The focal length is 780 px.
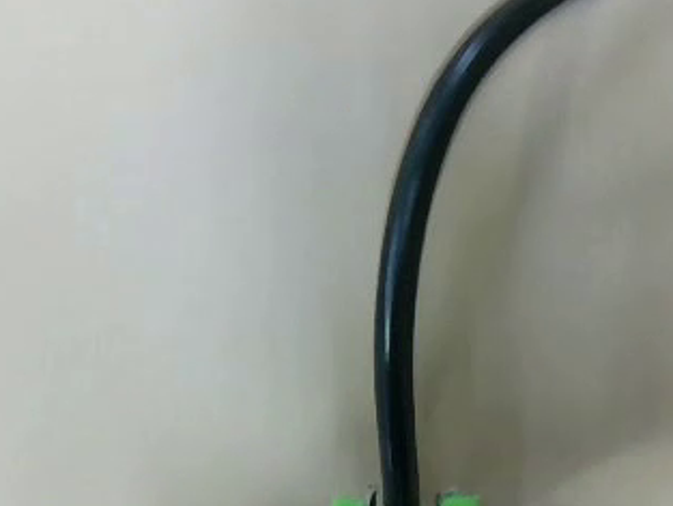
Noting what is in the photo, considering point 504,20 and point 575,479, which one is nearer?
point 504,20

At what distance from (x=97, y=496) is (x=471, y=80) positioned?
0.128 metres

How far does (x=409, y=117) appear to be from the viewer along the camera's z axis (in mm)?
152

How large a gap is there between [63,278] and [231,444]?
0.053 m

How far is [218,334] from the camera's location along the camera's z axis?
165 mm

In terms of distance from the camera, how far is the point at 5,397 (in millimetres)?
175

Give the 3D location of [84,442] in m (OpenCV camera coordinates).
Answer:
(-0.060, 0.044, 0.174)

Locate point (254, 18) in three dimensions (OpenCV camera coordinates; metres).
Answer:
(-0.017, -0.047, 0.152)

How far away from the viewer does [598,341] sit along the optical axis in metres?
0.156

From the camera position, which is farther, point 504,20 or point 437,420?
point 437,420

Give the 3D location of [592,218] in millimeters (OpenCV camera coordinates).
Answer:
(52, -8, 152)

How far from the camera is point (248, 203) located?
159 mm

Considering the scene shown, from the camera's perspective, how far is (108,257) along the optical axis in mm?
165

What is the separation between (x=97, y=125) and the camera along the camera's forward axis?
160 mm

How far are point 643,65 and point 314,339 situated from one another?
3.48 inches

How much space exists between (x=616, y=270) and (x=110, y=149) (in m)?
0.109

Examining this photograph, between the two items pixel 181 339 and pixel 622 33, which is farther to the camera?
pixel 181 339

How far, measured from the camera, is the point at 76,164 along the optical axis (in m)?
0.162

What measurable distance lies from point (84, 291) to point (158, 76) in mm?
50

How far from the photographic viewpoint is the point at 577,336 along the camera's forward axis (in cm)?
15.6
